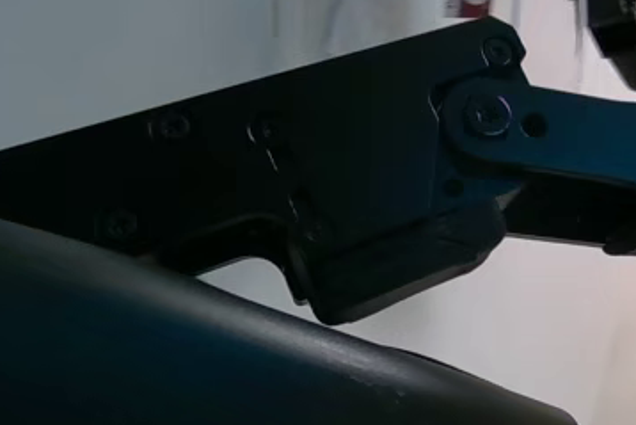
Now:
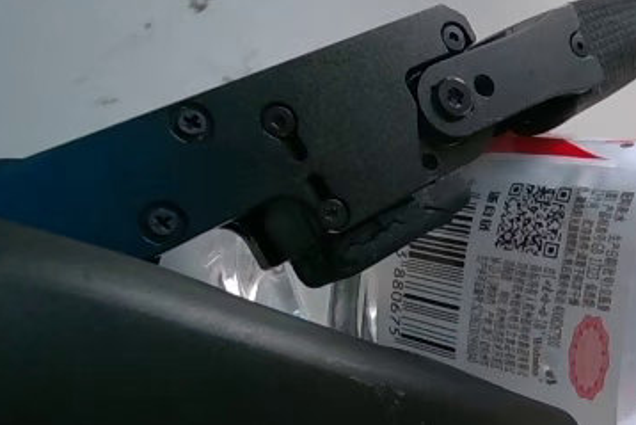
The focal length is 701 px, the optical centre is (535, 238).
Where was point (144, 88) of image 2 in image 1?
out of view
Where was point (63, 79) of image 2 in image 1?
out of view
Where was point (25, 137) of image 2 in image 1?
out of view
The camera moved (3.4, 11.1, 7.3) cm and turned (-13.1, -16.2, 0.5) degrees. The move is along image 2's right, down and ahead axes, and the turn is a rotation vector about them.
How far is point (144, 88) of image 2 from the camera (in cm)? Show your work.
Match in image 1: out of view, so can't triangulate
Depth by eye ≈ 15.3 cm
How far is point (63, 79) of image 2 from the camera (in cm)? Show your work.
Match in image 1: out of view, so can't triangulate
Depth by eye ≈ 14.0 cm
